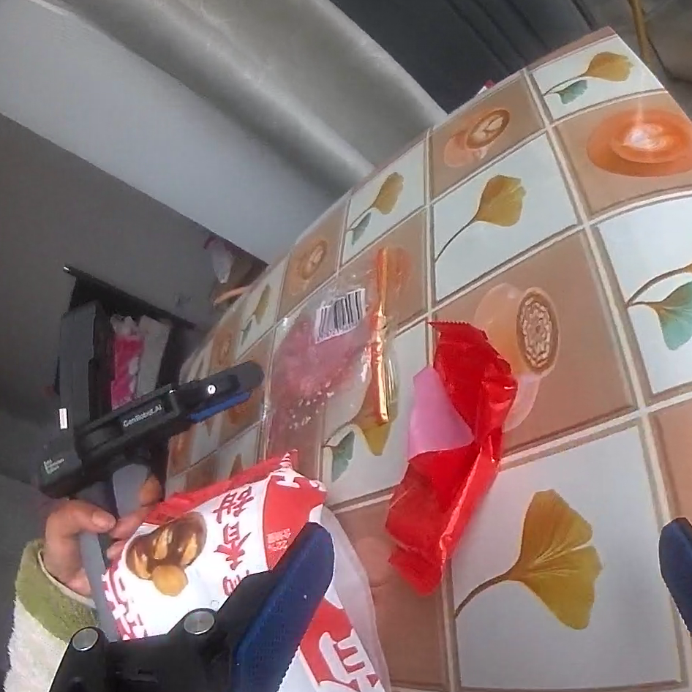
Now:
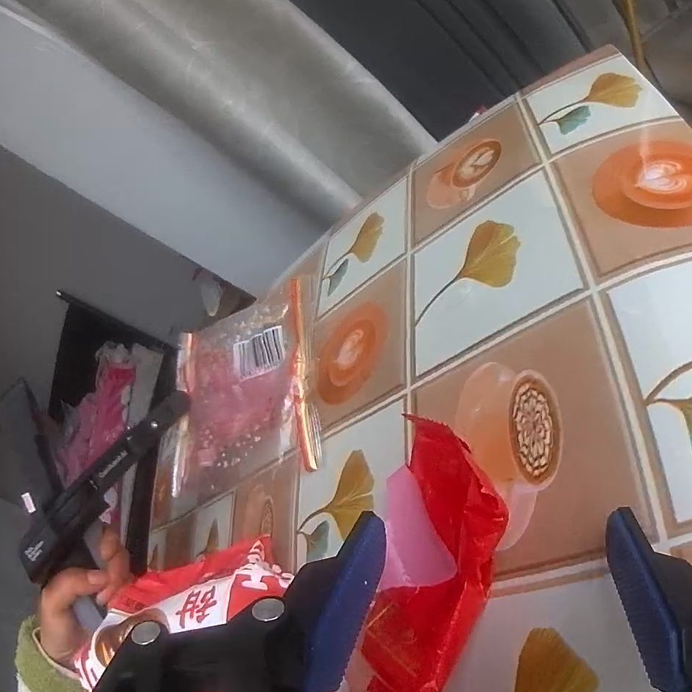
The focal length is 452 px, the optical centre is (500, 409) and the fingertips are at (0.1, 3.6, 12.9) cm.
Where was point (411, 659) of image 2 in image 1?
[431, 521]
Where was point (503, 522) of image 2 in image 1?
[512, 397]
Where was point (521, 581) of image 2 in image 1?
[526, 453]
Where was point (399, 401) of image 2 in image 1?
[421, 322]
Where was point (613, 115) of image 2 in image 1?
[607, 88]
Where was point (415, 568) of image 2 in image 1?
[437, 441]
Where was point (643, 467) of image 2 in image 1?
[625, 353]
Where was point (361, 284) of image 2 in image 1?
[384, 233]
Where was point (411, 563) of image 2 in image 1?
[434, 439]
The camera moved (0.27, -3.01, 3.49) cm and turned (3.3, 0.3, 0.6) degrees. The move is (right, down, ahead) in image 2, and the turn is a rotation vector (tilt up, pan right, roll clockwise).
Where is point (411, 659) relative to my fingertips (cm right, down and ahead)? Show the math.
Match in image 1: (431, 521)
Lens distortion: too large to triangulate
Depth by eye ≈ 13.1 cm
Right of the camera ≈ -2.9 cm
Down from the camera ≈ 8.3 cm
From the fingertips = (right, down, depth) − fingertips = (-2.9, 8.3, 13.1) − (0.1, 3.6, 12.9) = (-3.0, 4.7, 0.2) cm
If I closed now, would that point be between the fingertips? no
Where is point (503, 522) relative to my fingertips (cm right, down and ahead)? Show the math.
Match in image 1: (512, 397)
Lens distortion: small
With the camera's turn undone = (512, 397) rotated by (-3.3, -0.3, -0.6) degrees = (510, 423)
Disparity in y = 423 − 522 = -99 px
Pixels from centre = 423 − 409 = 14 px
Depth = (focal length × move down − pixels from centre × move ahead) ÷ disparity = (452 × (-3.01) − 14 × 3.49) ÷ (-99) = (-1360.52 − 48.86) ÷ (-99) = -1409.38 ÷ (-99) = 14.2 cm
Right of the camera = (x − centre x) × depth ÷ focal length = (503 − 500) × 14.2 ÷ 452 = 0.1 cm
Down from the camera = (y − centre y) × depth ÷ focal length = (522 − 409) × 14.2 ÷ 452 = 3.5 cm
From the fingertips = (right, down, depth) − fingertips = (0.1, 3.5, 14.2) − (0.1, 3.6, 12.9) = (0.0, -0.1, 1.3) cm
If I closed now, would that point be between the fingertips? maybe
